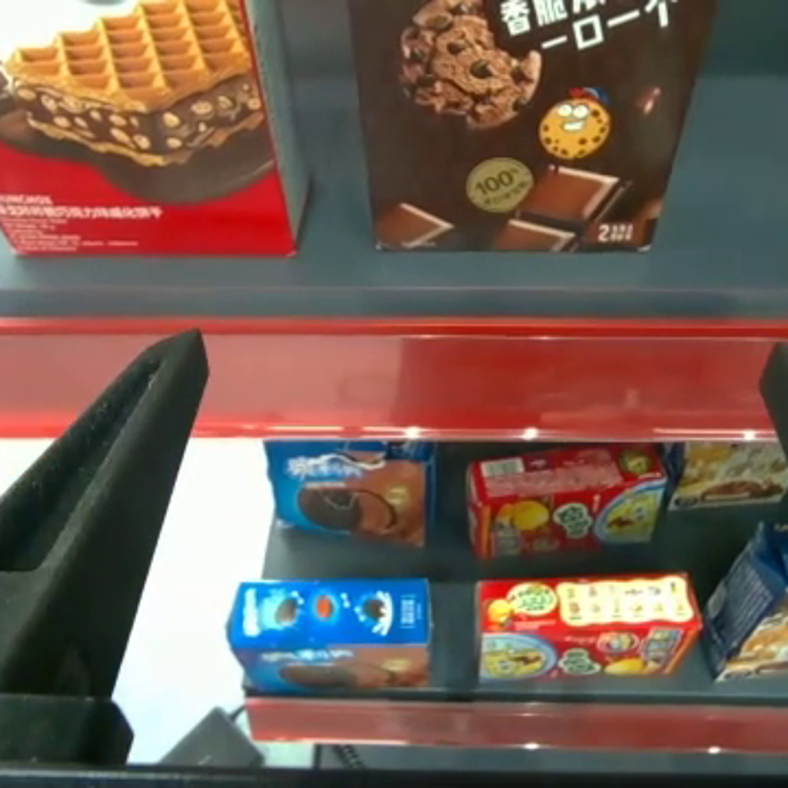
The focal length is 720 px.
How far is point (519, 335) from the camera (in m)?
0.223
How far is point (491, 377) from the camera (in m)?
0.231
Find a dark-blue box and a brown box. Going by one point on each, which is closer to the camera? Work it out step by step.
Dark-blue box: pixel (327, 635), depth ≈ 47.0 cm
Brown box: pixel (522, 90), depth ≈ 19.4 cm
Compare the depths: 19.4 < 47.0
Answer: brown box
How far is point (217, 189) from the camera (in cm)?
21.6
